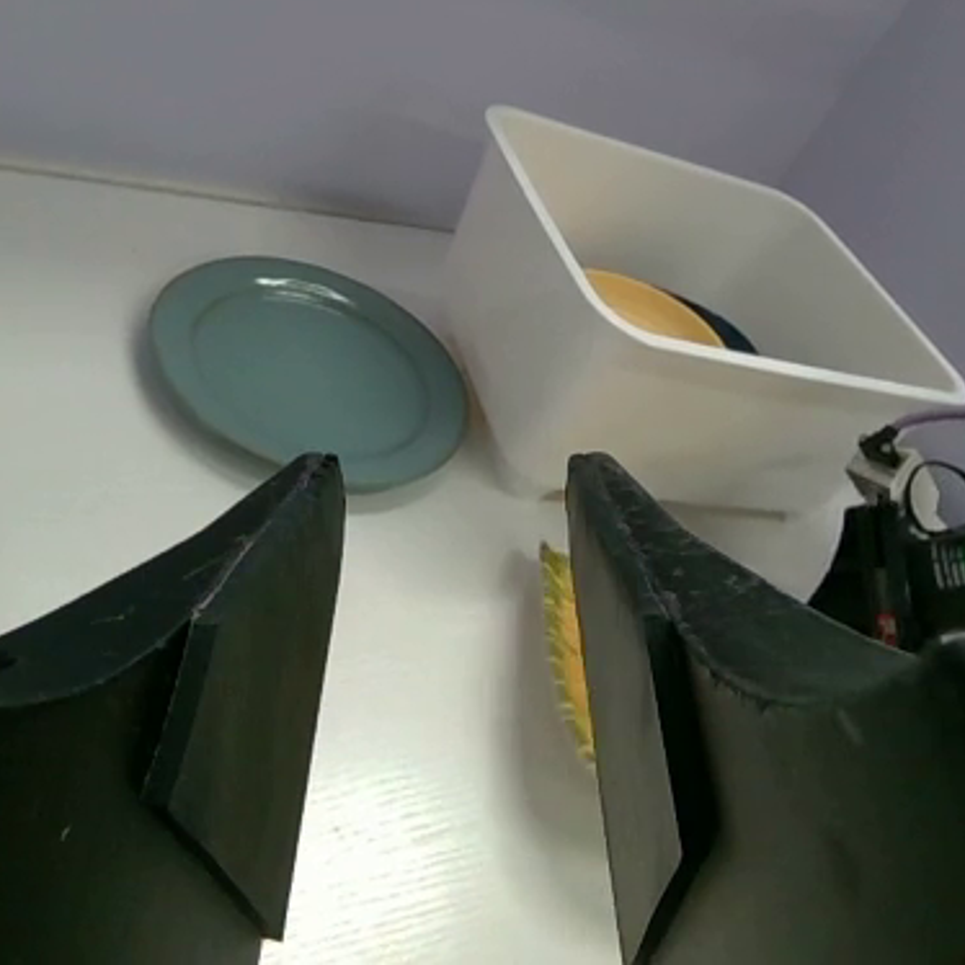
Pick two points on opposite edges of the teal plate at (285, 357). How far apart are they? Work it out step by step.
Actual size ≈ 21.6 cm
Opposite edges: (153, 307), (462, 431)
Size in pixels = √((462 - 153)² + (431 - 307)²) = 333 px
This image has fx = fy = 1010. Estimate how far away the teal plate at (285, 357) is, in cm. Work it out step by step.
Depth = focal length × actual size / size in pixels = 1010 × 21.6 / 333 = 65.5 cm
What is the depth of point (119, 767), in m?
0.063
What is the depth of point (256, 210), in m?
0.816
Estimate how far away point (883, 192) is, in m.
1.010
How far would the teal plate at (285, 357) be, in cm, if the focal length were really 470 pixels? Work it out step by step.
Depth = focal length × actual size / size in pixels = 470 × 21.6 / 333 = 30.5 cm
